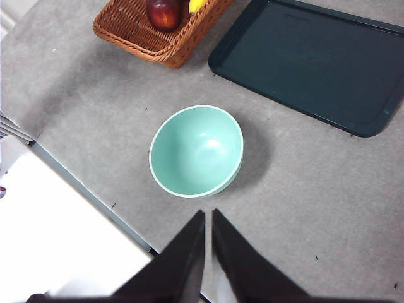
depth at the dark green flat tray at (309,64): 40 cm
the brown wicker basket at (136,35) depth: 52 cm
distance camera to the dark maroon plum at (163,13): 47 cm
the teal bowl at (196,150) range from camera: 40 cm
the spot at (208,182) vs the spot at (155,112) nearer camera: the spot at (208,182)
